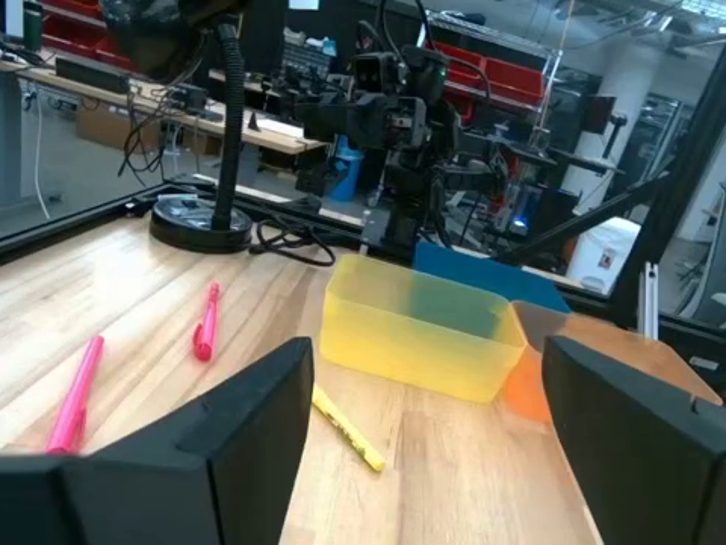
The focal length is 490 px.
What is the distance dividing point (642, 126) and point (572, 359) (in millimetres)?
5174

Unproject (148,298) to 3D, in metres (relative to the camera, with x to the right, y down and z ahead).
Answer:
(-0.202, 0.025, 0.473)

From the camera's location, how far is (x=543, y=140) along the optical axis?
425.4 cm

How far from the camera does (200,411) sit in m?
0.071

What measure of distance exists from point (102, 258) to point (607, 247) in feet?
12.900

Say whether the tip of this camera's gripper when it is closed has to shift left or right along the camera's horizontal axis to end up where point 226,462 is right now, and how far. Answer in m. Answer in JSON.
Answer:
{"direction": "left", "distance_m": 0.033}

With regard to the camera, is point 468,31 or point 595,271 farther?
point 468,31

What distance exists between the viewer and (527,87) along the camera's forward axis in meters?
4.326

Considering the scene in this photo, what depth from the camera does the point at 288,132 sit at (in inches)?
86.74

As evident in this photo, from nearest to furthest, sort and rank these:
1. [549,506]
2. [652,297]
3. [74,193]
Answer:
[549,506]
[652,297]
[74,193]

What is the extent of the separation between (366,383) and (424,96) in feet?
1.276

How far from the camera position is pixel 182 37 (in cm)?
57.8

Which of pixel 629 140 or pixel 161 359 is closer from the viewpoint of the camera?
pixel 161 359

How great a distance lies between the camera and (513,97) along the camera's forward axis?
435.1 centimetres

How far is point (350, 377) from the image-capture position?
432 mm

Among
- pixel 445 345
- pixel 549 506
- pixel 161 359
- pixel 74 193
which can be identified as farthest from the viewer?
pixel 74 193

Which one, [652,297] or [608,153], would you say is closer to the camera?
[652,297]

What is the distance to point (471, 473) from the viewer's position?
0.356 meters

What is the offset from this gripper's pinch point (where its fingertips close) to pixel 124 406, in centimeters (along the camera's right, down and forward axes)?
(-17.6, 7.0, 22.6)

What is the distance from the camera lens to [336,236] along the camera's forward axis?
75.7 centimetres

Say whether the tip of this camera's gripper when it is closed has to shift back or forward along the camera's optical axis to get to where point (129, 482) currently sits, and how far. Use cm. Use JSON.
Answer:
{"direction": "back", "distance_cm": 6.5}

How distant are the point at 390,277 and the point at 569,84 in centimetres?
469.6

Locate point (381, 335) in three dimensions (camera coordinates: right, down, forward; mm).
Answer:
(17, 55, 429)

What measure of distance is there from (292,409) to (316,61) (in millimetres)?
4959

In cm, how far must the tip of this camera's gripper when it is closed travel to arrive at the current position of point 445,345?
32.5

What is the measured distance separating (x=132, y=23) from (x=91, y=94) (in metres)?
1.662

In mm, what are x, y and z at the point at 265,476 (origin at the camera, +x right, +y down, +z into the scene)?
(-15, 32, 76)
